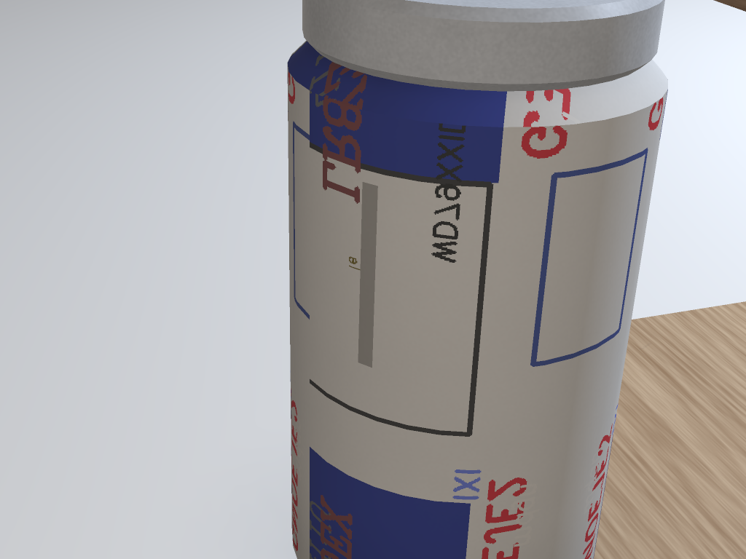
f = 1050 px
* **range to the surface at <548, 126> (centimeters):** 18.9
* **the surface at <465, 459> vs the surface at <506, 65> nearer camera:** surface at <506, 65>
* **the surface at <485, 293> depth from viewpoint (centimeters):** 20.3
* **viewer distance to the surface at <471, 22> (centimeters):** 18.3
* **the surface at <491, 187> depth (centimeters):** 19.3
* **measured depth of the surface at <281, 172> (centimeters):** 53.0
